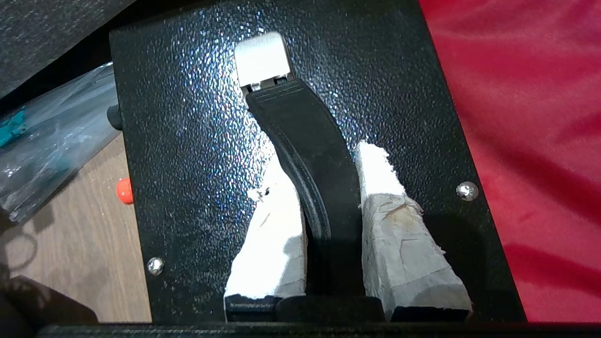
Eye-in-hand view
1. What depth does the camera see the point at (15, 107) at, in millimeters? No need to be exact. Number only.
447
2. Let me know the depth of the point at (65, 120). (in millimeters) No need to be exact. Number only.
444
3. How far into the scene is the point at (29, 187), counting from the camera, in millimeters? No need to be exact. Number only.
458
4. distance camera the point at (59, 110)
(in millimeters) No need to be exact. Number only.
442
5. Quick one: depth of the point at (21, 203), in millimeters? No need to be exact. Number only.
459
6. Please report the distance between the lens and the point at (56, 159). (in millimeters) No need to be exact. Number only.
453
7. From this vantage point, how far off is the point at (21, 218), in millimeters? No need to be exact. Number only.
478
